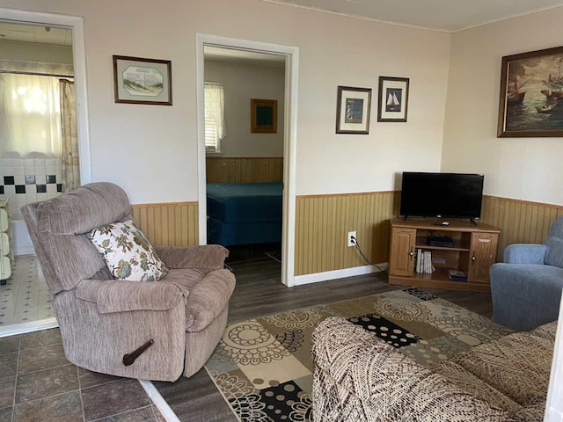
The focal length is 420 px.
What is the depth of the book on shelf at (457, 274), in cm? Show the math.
Opposite edges: (448, 275), (466, 276)
Physical size ≈ 18.1 cm
Size in pixels = sqrt((466 - 448)^2 + (276 - 275)^2) = 18 px
Depth = focal length * physical size / size in pixels = 420 * 18.1 / 18 = 422.3 cm
